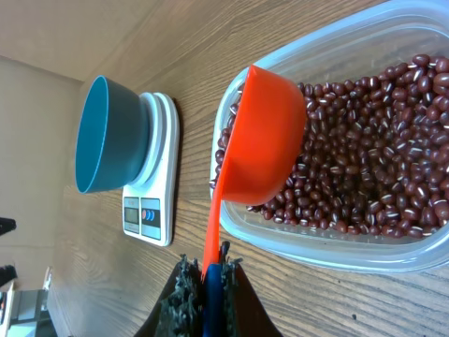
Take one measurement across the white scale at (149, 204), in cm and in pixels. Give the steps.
Physical span ≈ 21.0 cm
Edges: (145, 241), (155, 93)
Span in the image = √((155 - 145)² + (241 - 93)²) = 148 px
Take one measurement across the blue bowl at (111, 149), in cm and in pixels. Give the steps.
Physical span ≈ 13.8 cm
Edges: (106, 190), (120, 85)
Span in the image = √((120 - 106)² + (190 - 85)²) = 106 px
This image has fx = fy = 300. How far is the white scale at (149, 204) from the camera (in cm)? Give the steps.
Depth = focal length × physical span / span in the image = 300 × 21.0 / 148 = 42.6 cm
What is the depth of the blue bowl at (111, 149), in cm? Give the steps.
Depth = focal length × physical span / span in the image = 300 × 13.8 / 106 = 39.1 cm
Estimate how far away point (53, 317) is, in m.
0.908
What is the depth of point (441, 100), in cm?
14.1
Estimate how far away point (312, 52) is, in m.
0.169
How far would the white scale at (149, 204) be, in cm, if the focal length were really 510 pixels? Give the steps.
Depth = focal length × physical span / span in the image = 510 × 21.0 / 148 = 72.4 cm
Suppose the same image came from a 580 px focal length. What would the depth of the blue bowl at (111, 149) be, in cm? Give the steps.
Depth = focal length × physical span / span in the image = 580 × 13.8 / 106 = 75.5 cm
